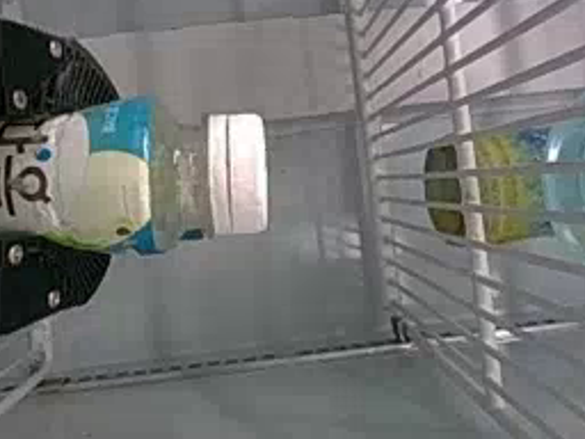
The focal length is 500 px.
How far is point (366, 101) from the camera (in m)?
0.40
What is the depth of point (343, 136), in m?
0.43
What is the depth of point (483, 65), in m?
0.42
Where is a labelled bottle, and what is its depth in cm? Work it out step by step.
Location: (106, 179)
Edge pixels: (62, 115), (62, 243)
Size in the image = 243 - 115 = 128 px
True size ~ 3.8 cm
Depth = focal length * true size / size in the image = 500 * 3.8 / 128 = 14.8 cm
